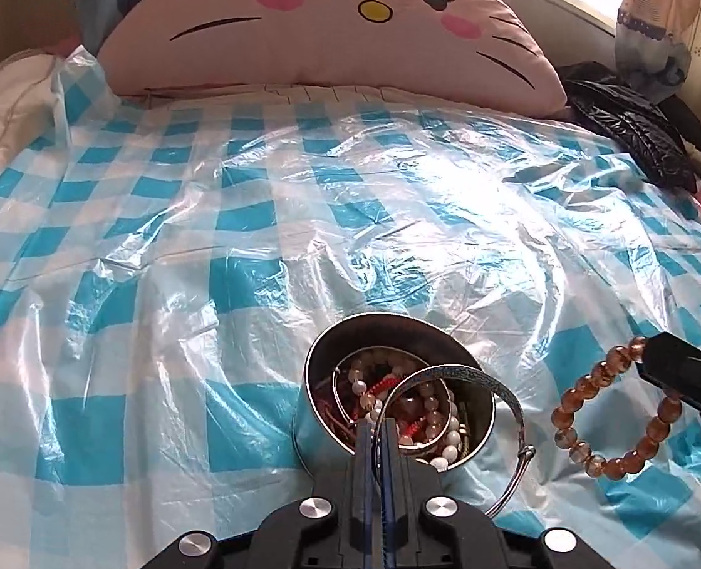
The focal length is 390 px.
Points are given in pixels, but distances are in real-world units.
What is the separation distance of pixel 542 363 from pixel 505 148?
1.685 ft

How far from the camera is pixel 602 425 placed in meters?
0.21

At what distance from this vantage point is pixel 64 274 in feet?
0.81

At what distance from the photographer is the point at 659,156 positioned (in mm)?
676

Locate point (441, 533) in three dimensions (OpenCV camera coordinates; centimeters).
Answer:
(1.8, 5.0, 6.5)

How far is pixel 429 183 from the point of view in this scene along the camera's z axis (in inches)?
18.41

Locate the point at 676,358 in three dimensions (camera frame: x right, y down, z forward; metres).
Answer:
(0.122, 0.023, 0.105)

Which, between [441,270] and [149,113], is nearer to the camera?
[441,270]

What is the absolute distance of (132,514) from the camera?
14.0 cm

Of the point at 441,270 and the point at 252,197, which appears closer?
the point at 441,270

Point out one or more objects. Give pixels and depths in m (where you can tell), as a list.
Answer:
- amber bead bracelet [577, 420]
- pink cat-face pillow [332, 27]: 0.665 m
- round metal tin [321, 426]: 0.150 m
- silver bangle [471, 377]
- blue-and-white checked plastic sheet [120, 314]: 0.233 m

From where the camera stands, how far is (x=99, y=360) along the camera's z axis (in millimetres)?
204

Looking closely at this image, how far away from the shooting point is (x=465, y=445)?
16.8 centimetres

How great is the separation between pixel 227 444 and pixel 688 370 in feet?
0.69

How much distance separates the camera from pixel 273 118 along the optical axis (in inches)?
24.72

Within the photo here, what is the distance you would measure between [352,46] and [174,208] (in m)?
0.56

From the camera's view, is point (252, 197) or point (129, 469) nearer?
point (129, 469)

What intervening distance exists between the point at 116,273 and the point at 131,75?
586mm
